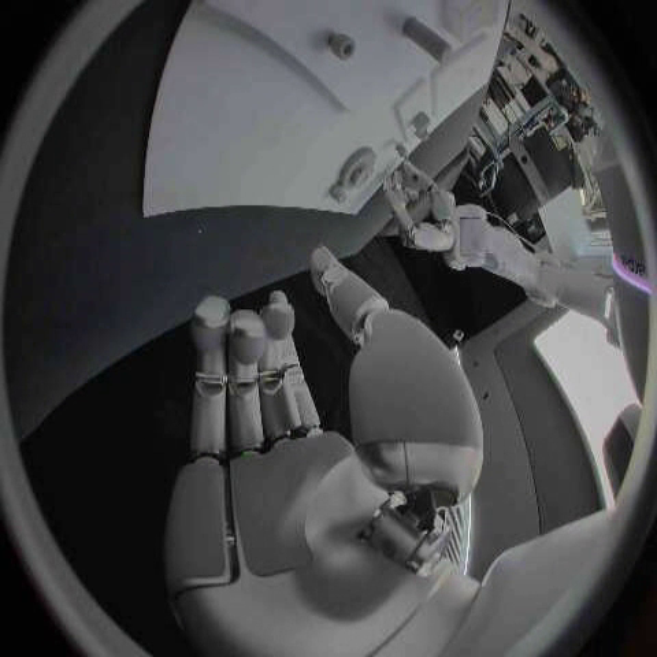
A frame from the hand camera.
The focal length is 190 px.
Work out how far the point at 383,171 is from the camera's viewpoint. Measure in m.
0.296
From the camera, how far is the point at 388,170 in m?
0.299
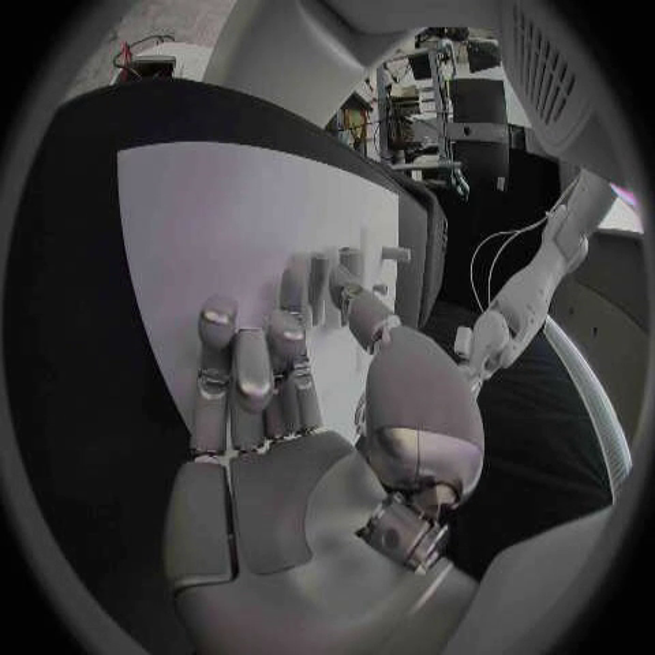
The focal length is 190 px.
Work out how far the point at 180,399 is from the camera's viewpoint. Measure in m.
0.090
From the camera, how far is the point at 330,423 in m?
0.242
